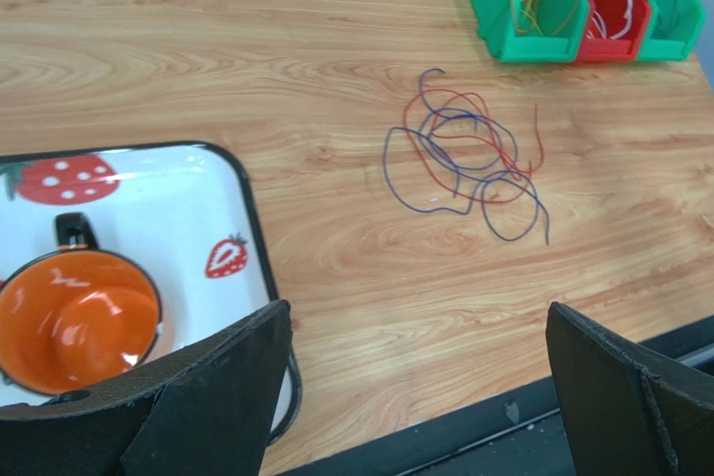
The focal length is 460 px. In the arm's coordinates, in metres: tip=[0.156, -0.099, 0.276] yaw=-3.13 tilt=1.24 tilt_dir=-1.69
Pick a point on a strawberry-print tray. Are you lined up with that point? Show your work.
Strawberry-print tray: at (164, 195)
Spot straight below the gripper: (306, 378)
Error right in the image ≈ -0.134 m
Error up in the image ≈ 0.145 m
Image right, in the arm's axes = (cos(yaw), sin(yaw)) = (cos(-3.13), sin(-3.13)) = (-1.000, -0.012)
Image up, in the arm's axes = (-sin(yaw), cos(yaw)) = (0.012, -1.000)
Move = error right × image right + error up × image up = -0.134 × (-1.000, -0.012) + 0.145 × (0.012, -1.000) = (0.136, -0.143) m
Target = tip + move = (0.156, -0.099) + (0.136, -0.143) = (0.292, -0.242) m
Length of the move = √(0.136² + (-0.143)²) = 0.197 m
Lined up (within 0.02 m)? 0.197 ≥ 0.02, so no
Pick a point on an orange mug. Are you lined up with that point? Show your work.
Orange mug: at (73, 321)
Spot straight below the gripper: (306, 378)
Error right in the image ≈ -0.173 m
Error up in the image ≈ 0.031 m
Image right, in the arm's axes = (cos(yaw), sin(yaw)) = (cos(-3.13), sin(-3.13)) = (-1.000, -0.012)
Image up, in the arm's axes = (-sin(yaw), cos(yaw)) = (0.012, -1.000)
Move = error right × image right + error up × image up = -0.173 × (-1.000, -0.012) + 0.031 × (0.012, -1.000) = (0.173, -0.029) m
Target = tip + move = (0.156, -0.099) + (0.173, -0.029) = (0.329, -0.128) m
Length of the move = √(0.173² + (-0.029)²) = 0.175 m
Lined up (within 0.02 m)? 0.175 ≥ 0.02, so no
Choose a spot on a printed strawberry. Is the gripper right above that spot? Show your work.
Printed strawberry: at (61, 181)
Spot straight below the gripper: (306, 378)
Error right in the image ≈ -0.208 m
Error up in the image ≈ 0.142 m
Image right, in the arm's axes = (cos(yaw), sin(yaw)) = (cos(-3.13), sin(-3.13)) = (-1.000, -0.012)
Image up, in the arm's axes = (-sin(yaw), cos(yaw)) = (0.012, -1.000)
Move = error right × image right + error up × image up = -0.208 × (-1.000, -0.012) + 0.142 × (0.012, -1.000) = (0.210, -0.140) m
Target = tip + move = (0.156, -0.099) + (0.210, -0.140) = (0.366, -0.239) m
Length of the move = √(0.210² + (-0.140)²) = 0.252 m
Lined up (within 0.02 m)? 0.252 ≥ 0.02, so no
